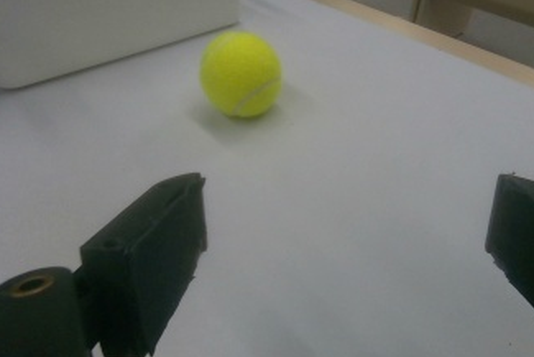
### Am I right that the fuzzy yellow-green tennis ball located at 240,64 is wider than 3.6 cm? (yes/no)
yes

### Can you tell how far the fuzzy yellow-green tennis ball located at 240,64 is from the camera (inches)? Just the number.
10

